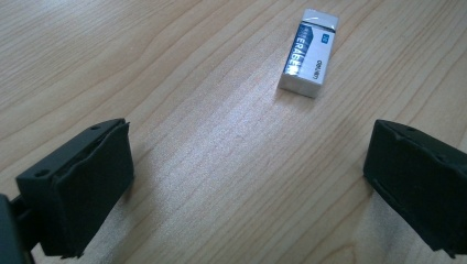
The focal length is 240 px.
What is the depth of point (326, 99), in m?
0.110
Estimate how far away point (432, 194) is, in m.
0.062
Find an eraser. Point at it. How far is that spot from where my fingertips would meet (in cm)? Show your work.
Where the fingertips would meet: at (254, 136), depth ≈ 11.2 cm
Eraser: at (308, 52), depth ≈ 10.6 cm
Ahead = object depth - fingertip depth = 10.6 - 11.2 = -0.6 cm
Right of the fingertips ≈ 2.4 cm
Down from the fingertips ≈ -3.7 cm
Total distance = sqrt(ahead^2 + right^2 + down^2) = sqrt((-0.6)^2 + 2.4^2 + (-3.7)^2) = 4.5 cm
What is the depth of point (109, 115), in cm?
10.5
